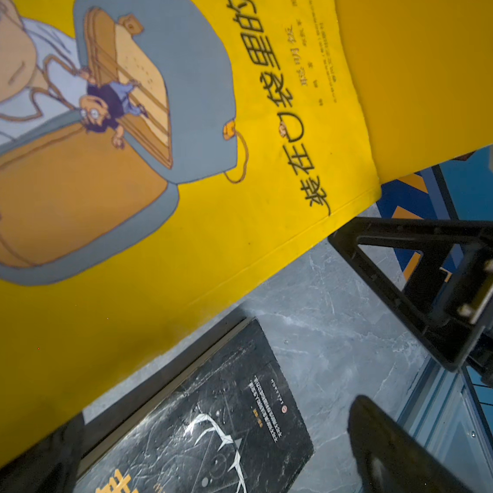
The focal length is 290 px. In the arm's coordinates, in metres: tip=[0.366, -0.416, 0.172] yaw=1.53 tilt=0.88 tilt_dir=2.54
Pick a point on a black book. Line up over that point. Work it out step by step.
Black book: pixel (195, 442)
Where the gripper would land: (213, 415)
Gap right in the image ~ 0.072 m (measured parallel to the ground, though from here the point appears left of the landing spot)
Gap up in the image ~ -0.057 m
Image right, in the arm's axes = (cos(yaw), sin(yaw)) = (cos(1.53), sin(1.53)) = (0.041, 0.999)
Image up, in the arm's axes = (-sin(yaw), cos(yaw)) = (-0.999, 0.041)
Move = gap right * image right + gap up * image up = 0.072 * (0.041, 0.999) + (-0.057) * (-0.999, 0.041) = (0.060, 0.070) m
Goal = tip + move = (0.366, -0.416) + (0.060, 0.070) = (0.426, -0.346) m
Distance to move = sqrt(0.060**2 + 0.070**2) = 0.092 m
Lined up before moving (within 0.02 m)? 0.092 >= 0.02, so no
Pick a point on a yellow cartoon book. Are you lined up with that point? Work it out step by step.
Yellow cartoon book: pixel (82, 170)
Where the gripper would land: (213, 415)
Gap right in the image ~ -0.047 m
Gap up in the image ~ 0.067 m
Image right, in the arm's axes = (cos(yaw), sin(yaw)) = (cos(1.53), sin(1.53)) = (0.041, 0.999)
Image up, in the arm's axes = (-sin(yaw), cos(yaw)) = (-0.999, 0.041)
Move = gap right * image right + gap up * image up = -0.047 * (0.041, 0.999) + 0.067 * (-0.999, 0.041) = (-0.069, -0.044) m
Goal = tip + move = (0.366, -0.416) + (-0.069, -0.044) = (0.297, -0.460) m
Distance to move = sqrt((-0.069)**2 + (-0.044)**2) = 0.082 m
Lined up (within 0.02 m)? 0.082 >= 0.02, so no
